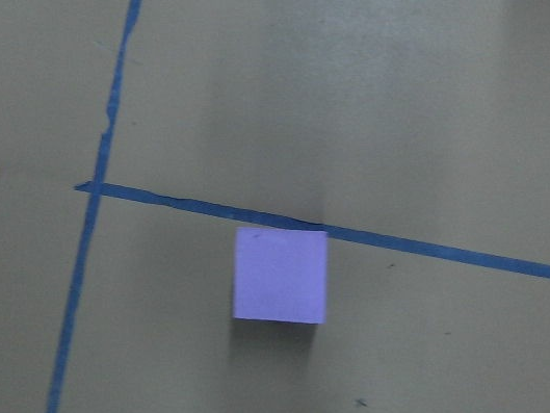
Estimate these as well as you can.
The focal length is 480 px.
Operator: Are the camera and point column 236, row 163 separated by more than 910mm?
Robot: no
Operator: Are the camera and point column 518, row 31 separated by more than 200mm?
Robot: yes
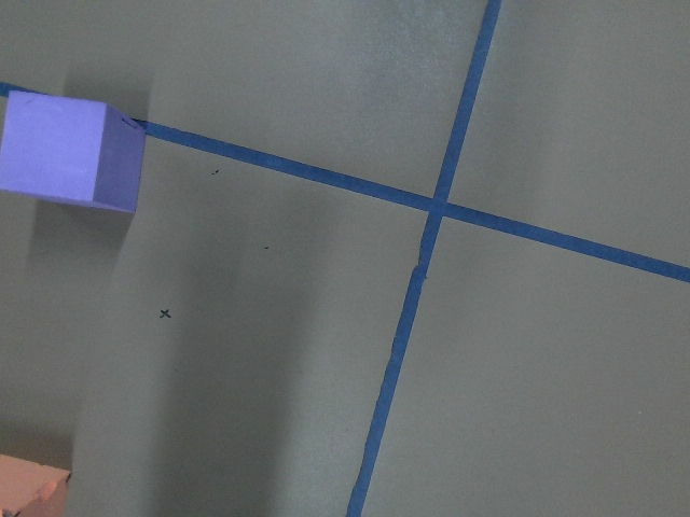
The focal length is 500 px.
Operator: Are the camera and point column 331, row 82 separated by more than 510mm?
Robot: no
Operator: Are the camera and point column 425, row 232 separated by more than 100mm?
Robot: yes
